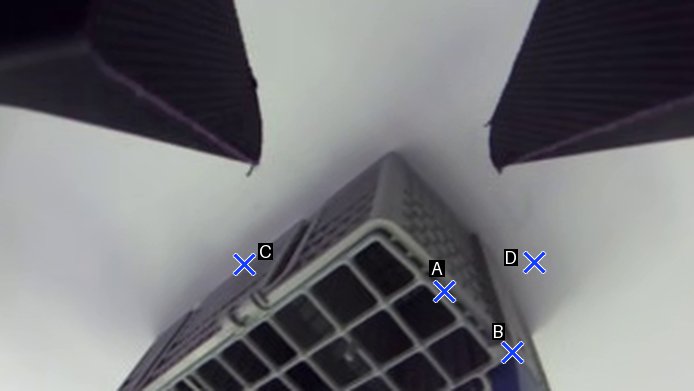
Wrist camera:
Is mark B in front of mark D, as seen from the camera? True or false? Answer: True
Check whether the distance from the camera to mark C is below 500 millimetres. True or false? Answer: True
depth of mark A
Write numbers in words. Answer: One hundred fifty-three millimetres
